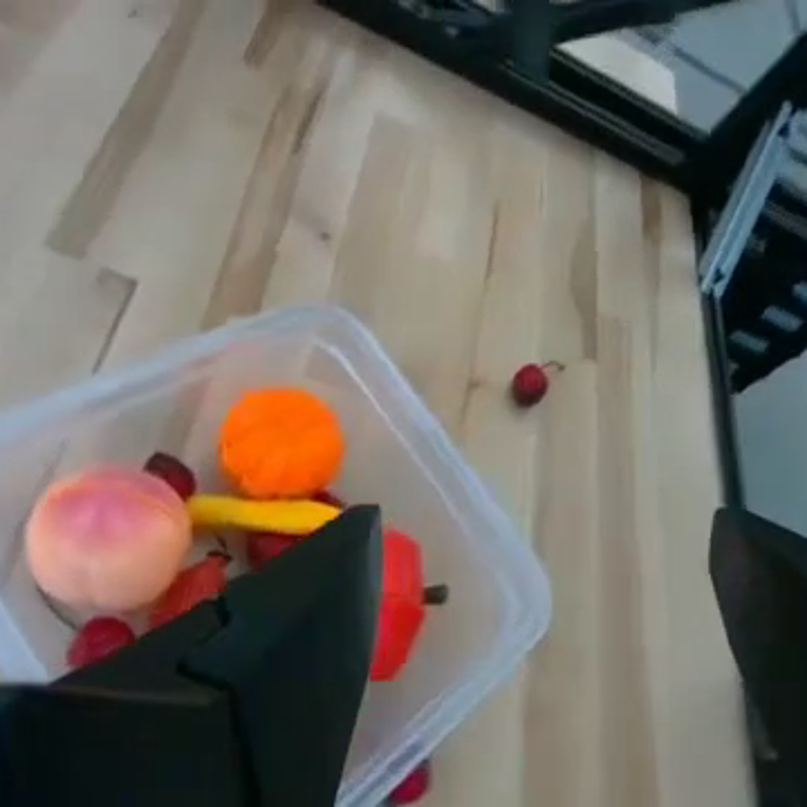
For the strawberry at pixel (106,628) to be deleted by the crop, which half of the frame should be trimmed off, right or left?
left

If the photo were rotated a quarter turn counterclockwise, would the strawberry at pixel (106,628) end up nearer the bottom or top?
bottom

